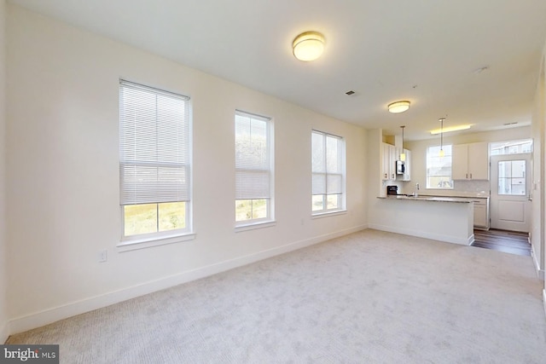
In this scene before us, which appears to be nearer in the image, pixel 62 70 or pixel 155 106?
pixel 62 70

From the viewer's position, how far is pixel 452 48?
2.59m

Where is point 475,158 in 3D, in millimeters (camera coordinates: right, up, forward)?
(5949, 676, 6688)

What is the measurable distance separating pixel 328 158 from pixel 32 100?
4.85 m

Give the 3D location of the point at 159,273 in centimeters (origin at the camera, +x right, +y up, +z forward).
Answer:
(-139, -112, 279)

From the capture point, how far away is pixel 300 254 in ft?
13.6

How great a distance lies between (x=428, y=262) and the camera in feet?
12.1

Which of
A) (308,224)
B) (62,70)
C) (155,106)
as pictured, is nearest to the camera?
(62,70)

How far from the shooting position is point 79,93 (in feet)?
7.52

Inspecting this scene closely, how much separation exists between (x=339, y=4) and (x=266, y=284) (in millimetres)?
3084

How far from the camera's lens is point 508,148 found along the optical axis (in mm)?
6348

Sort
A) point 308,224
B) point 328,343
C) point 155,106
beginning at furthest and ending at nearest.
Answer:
point 308,224 > point 155,106 > point 328,343

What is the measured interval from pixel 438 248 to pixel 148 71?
18.8ft

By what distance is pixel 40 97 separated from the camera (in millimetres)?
2105

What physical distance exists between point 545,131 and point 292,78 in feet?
9.33

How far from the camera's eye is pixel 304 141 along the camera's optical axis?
15.2 feet

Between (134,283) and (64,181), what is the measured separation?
131 cm

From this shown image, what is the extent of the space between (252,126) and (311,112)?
1607 millimetres

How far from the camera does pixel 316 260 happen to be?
12.5 ft

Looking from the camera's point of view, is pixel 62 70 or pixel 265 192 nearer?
pixel 62 70

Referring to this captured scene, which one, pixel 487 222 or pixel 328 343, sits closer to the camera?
pixel 328 343

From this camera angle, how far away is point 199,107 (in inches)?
124

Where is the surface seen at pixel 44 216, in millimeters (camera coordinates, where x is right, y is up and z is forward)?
(-2121, -317, 2117)
